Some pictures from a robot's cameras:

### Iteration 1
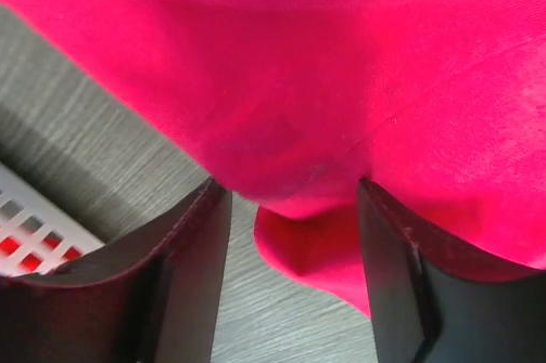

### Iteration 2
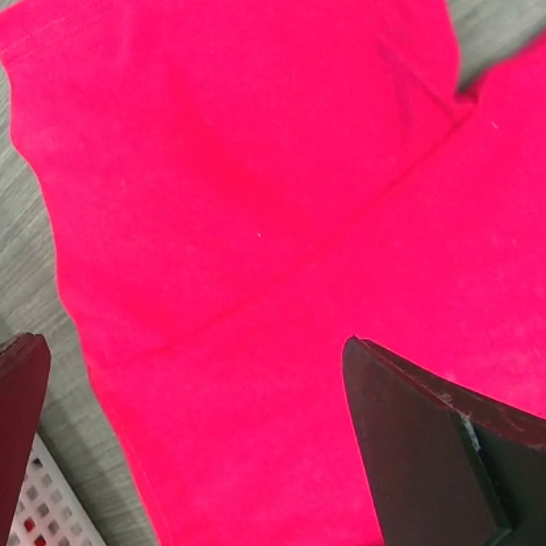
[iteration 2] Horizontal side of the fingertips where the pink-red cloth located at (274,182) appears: right
